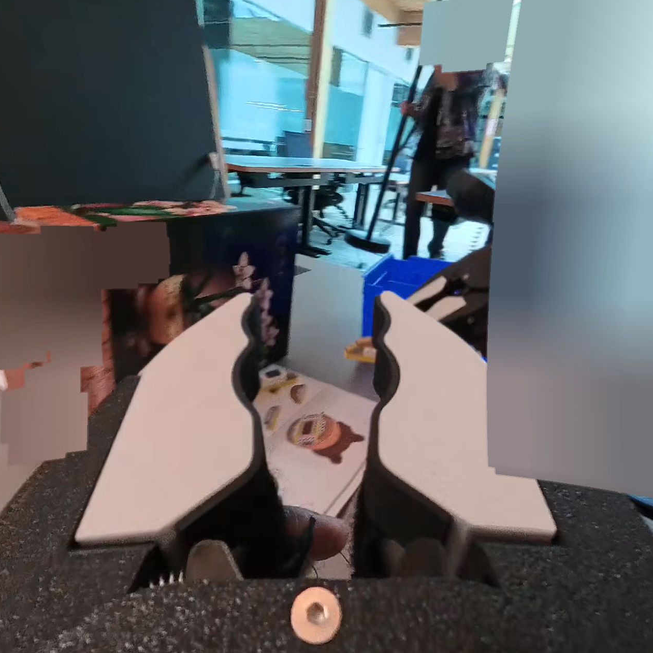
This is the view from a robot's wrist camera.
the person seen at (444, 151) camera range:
86 inches
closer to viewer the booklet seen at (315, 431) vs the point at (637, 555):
The point at (637, 555)
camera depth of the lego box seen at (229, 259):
15 inches
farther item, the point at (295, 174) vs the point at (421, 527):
The point at (295, 174)
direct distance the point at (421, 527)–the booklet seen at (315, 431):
14 inches
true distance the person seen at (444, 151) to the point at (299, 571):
91 inches
